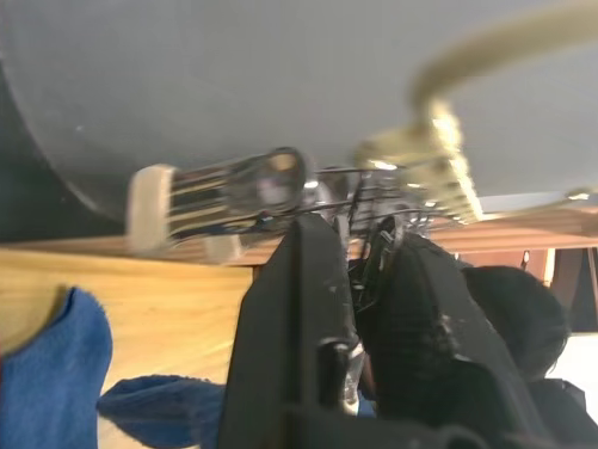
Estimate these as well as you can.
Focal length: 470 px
The spot at pixel 425,380 sits 66 mm from the camera.
From the viewpoint of this photo, the spot at pixel 81,420 is 321 mm away.
Of the spot at pixel 13,444 and the spot at pixel 363,294, the one farther from the camera is the spot at pixel 13,444.
Of the spot at pixel 10,393 and the spot at pixel 450,300, the one in front from the camera's view is the spot at pixel 450,300.
A straight line from the spot at pixel 13,444 to the spot at pixel 363,294 would be 288 mm long.
The distance from the camera to the spot at pixel 426,299 is 72 mm.
